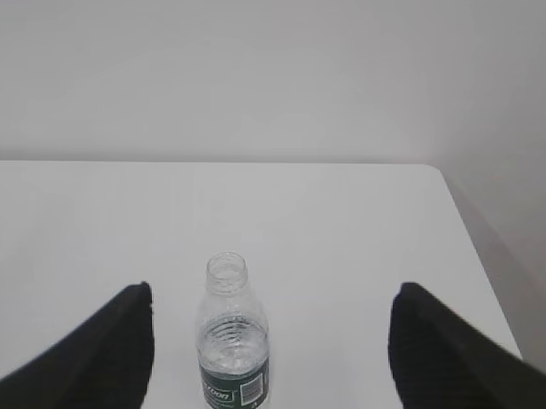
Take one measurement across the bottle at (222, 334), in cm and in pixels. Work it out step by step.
Real span ~ 5.6 cm
Endpoints: (197, 334), (268, 334)
Span in the image = 268 - 197 = 71 px
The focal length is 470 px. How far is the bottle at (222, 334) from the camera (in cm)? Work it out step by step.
Distance = focal length * real span / span in the image = 470 * 5.6 / 71 = 37.1 cm
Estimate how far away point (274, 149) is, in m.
0.762
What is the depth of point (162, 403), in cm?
43.7
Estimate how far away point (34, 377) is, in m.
0.078
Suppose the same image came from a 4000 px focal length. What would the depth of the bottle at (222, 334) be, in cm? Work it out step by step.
Distance = focal length * real span / span in the image = 4000 * 5.6 / 71 = 315.5 cm
